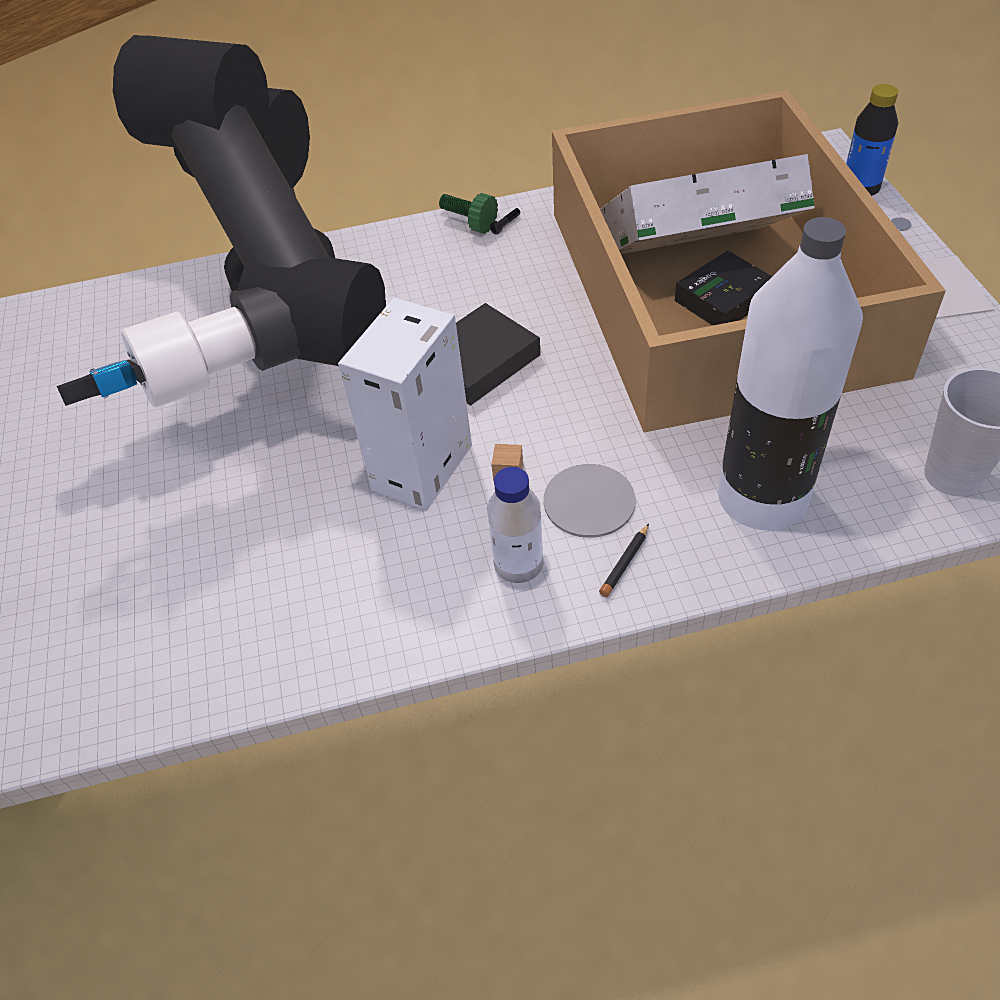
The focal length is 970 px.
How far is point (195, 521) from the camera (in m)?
0.980
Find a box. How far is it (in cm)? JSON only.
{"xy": [721, 289], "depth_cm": 110.3}
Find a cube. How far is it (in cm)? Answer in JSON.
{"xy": [506, 457], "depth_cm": 97.0}
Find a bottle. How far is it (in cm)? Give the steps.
Pixel: (874, 138)
Edge pixels: (853, 133), (892, 143)
Apparent size = sqrt((892 - 853)**2 + (143 - 133)**2) = 40 px
True size ~ 4.8 cm
Distance from the camera = focal length * true size / apparent size = 970 * 4.8 / 40 = 116.4 cm
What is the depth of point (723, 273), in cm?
112.0
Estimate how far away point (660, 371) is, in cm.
95.0
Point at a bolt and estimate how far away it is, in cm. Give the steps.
Pixel: (474, 211)
Edge pixels: (439, 202), (496, 216)
Apparent size = sqrt((496 - 439)**2 + (216 - 202)**2) = 59 px
True size ~ 7.8 cm
Distance from the camera = focal length * true size / apparent size = 970 * 7.8 / 59 = 128.2 cm
